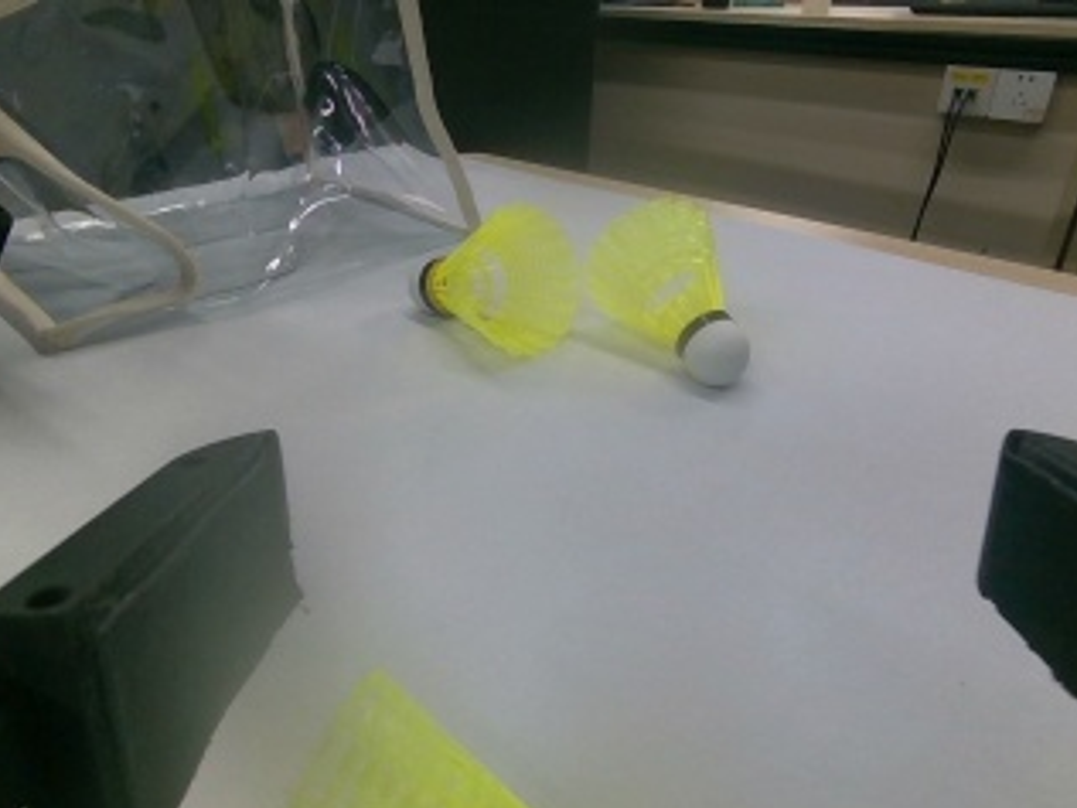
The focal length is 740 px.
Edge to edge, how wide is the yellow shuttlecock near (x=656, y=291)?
5 cm
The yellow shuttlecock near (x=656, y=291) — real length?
7 cm
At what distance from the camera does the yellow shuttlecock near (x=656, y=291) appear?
31 cm
